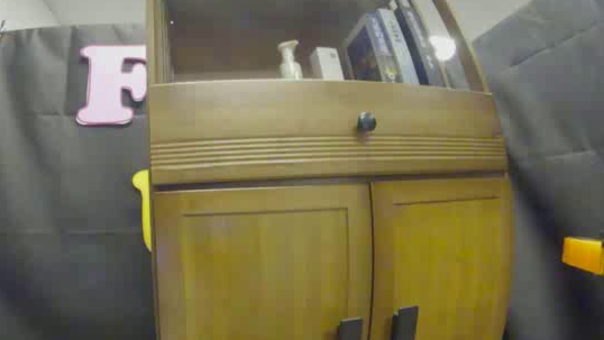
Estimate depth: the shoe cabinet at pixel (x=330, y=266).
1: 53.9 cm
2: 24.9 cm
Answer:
1: 53.9 cm
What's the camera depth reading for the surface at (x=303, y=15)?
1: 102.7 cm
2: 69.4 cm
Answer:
1: 102.7 cm
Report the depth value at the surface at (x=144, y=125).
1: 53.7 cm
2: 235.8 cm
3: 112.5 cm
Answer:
3: 112.5 cm
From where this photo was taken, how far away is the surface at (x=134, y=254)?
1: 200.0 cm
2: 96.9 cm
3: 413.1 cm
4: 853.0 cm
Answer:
2: 96.9 cm
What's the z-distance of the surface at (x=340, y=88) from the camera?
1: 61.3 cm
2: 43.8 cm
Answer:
1: 61.3 cm
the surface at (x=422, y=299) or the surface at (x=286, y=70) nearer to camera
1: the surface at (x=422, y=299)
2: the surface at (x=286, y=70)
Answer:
1: the surface at (x=422, y=299)
